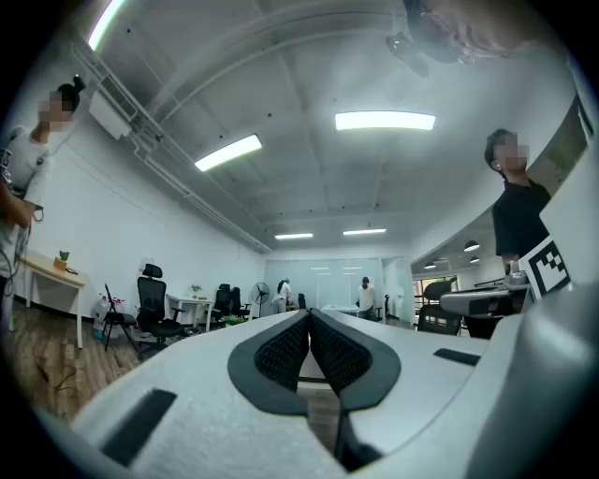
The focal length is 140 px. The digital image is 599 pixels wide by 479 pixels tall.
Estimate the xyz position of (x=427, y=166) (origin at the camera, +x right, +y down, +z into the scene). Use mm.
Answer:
(2895, -1725, 2525)

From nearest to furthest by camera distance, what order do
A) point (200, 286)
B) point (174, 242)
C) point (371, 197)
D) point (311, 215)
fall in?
point (174, 242), point (200, 286), point (371, 197), point (311, 215)

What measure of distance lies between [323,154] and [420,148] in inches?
83.07

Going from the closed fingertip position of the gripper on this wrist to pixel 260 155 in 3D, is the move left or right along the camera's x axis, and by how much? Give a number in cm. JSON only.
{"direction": "left", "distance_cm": 96.8}

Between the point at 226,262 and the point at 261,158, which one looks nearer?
the point at 261,158

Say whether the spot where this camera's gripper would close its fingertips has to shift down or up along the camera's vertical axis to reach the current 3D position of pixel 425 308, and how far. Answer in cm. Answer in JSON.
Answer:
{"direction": "down", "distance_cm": 53.2}

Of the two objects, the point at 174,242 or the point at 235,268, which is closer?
the point at 174,242

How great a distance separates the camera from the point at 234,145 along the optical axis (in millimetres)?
1564

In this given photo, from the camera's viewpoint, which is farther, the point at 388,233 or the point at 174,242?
the point at 388,233

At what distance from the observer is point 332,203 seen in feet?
13.907

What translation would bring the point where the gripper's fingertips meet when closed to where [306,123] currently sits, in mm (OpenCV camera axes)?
(14, -2077, 1942)

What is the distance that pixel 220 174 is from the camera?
315.1cm

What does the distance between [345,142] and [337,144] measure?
0.170 m

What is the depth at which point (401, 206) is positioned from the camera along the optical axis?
4035 mm

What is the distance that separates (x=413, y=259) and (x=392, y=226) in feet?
4.768

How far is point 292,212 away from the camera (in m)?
4.844

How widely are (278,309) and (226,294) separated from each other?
1548 millimetres

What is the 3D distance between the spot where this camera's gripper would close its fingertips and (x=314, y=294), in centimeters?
494.6

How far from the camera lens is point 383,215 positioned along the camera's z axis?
415.4 cm

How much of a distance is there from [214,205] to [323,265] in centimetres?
397.7

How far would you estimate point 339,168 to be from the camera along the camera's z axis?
120.87 inches

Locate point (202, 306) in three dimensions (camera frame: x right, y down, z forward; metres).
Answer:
(-2.572, 1.685, 2.908)

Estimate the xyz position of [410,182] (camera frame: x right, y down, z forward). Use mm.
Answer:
(2770, -1494, 3091)

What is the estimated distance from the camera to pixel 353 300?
169.10 inches

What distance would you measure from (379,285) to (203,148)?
6.130 meters

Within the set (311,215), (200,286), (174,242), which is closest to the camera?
(174,242)

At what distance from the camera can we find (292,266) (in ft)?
17.395
